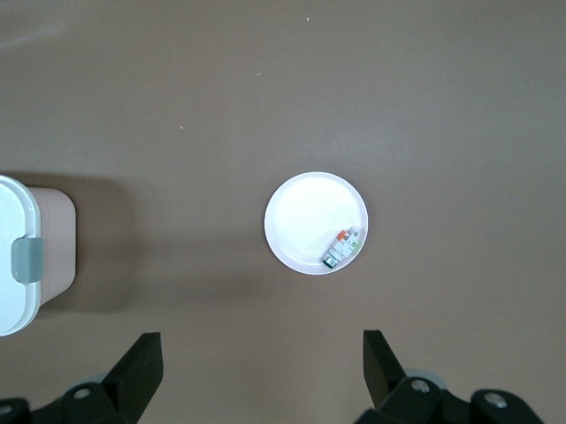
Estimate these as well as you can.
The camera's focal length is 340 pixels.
Give your best guess for how wide the white plate is. (Unit: centimeters)
18.4 centimeters

So how far away from us is the white plate in this picture, in centimeters?
62.3 centimeters

